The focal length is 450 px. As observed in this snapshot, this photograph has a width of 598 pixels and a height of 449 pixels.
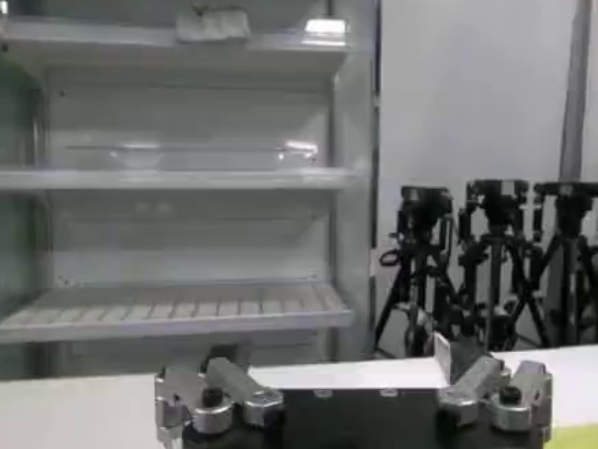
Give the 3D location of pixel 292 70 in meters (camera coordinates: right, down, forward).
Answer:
(-0.019, -0.466, 1.385)

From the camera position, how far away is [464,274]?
1.391 meters

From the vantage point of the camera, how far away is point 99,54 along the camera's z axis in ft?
3.964

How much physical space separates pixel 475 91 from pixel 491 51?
173 millimetres

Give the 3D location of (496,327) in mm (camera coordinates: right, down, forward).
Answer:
(639, 335, 1422)

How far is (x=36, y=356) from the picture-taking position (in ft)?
4.554

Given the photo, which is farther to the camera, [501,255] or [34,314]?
[501,255]

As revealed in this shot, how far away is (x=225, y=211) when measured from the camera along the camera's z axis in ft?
4.941

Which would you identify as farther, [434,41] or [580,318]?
[434,41]

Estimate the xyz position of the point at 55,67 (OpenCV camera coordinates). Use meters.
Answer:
(-0.716, -0.460, 1.369)

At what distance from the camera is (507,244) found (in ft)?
4.692

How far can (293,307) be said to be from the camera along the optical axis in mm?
1237

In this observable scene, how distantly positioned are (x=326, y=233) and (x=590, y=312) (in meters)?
0.928

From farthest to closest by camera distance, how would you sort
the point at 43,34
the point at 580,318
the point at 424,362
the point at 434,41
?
the point at 434,41 → the point at 580,318 → the point at 43,34 → the point at 424,362

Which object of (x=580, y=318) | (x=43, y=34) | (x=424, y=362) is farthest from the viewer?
(x=580, y=318)

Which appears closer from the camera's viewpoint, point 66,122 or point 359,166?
point 359,166

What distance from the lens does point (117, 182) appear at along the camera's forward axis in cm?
108.2

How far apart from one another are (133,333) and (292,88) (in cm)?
90.9

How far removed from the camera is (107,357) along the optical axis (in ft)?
4.763

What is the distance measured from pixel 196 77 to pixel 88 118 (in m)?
0.363

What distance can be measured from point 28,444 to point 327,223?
1129mm

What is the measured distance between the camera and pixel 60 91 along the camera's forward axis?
56.82 inches

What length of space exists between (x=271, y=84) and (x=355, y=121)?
442 millimetres
